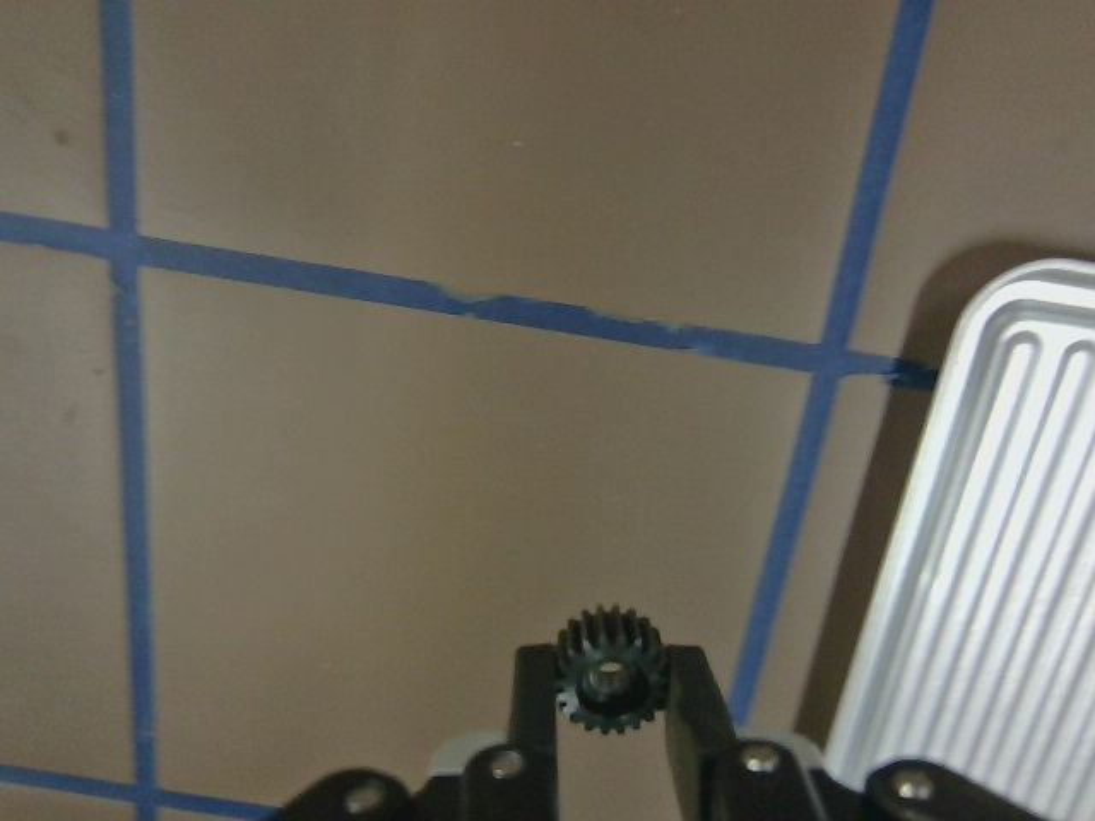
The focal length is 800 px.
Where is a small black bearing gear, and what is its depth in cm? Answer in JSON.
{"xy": [613, 683], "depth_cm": 14.7}
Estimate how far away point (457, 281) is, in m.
0.263
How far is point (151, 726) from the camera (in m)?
0.331
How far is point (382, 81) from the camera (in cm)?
24.3
